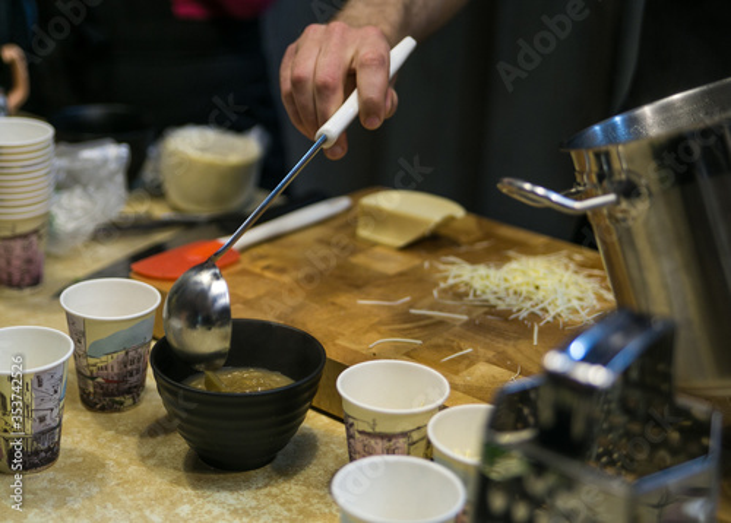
In this photo, of the ladle located at (206, 282) and the orange plastic scraper located at (250, 237), the one closer to the camera is the ladle.
In this image, the depth of pixel (673, 110) is roughly 97.9cm.
Pixel (424, 336) appears at a camera distance of 107.9cm.
